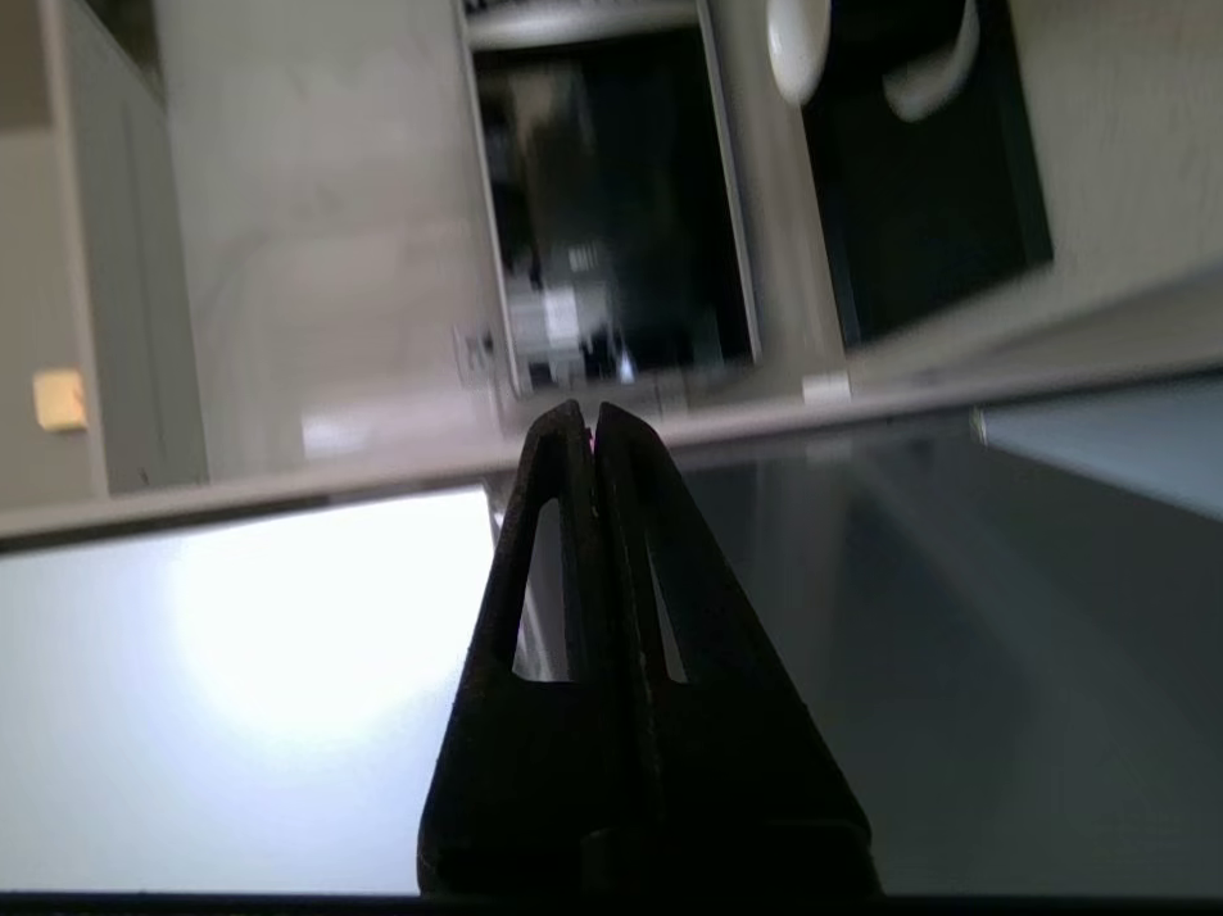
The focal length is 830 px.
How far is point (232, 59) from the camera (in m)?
1.361
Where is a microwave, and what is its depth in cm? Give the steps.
Pixel: (628, 304)
Edge pixels: (486, 197), (732, 163)
Size in pixels = √((732 − 486)² + (197 − 163)²) = 248 px
True size ≈ 26.8 cm
Depth = focal length × true size / size in pixels = 830 × 26.8 / 248 = 89.7 cm
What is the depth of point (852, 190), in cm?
66.4
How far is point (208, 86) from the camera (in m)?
1.354
